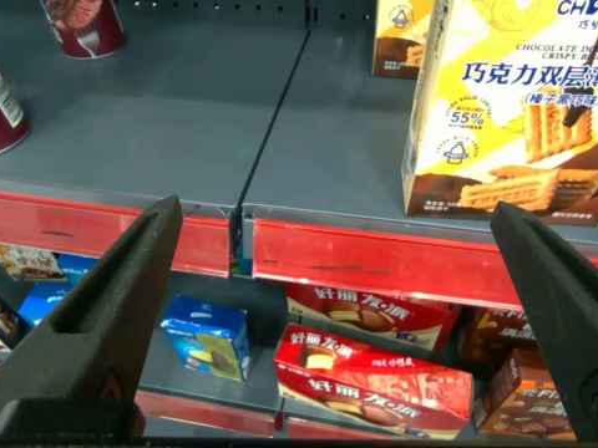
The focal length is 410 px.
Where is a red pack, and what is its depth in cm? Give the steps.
Location: (403, 393)
Edge pixels: (276, 358), (470, 414)
Size in the image = sqrt((470 - 276)^2 + (414 - 358)^2) = 202 px
Physical size: about 24.2 cm
Distance from the camera = focal length * physical size / size in the image = 410 * 24.2 / 202 = 49.1 cm
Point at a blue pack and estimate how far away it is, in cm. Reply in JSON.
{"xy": [47, 293], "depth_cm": 55.4}
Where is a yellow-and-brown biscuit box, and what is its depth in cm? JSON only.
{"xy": [563, 81], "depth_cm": 18.5}
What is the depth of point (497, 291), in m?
0.255
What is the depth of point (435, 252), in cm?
25.3
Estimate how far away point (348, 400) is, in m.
0.529
